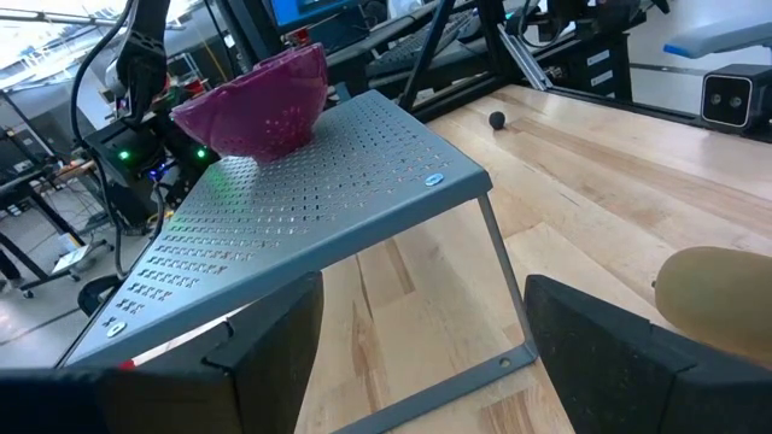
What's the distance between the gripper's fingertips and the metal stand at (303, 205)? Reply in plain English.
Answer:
Right now, the metal stand at (303, 205) is 4.8 in from the gripper tips.
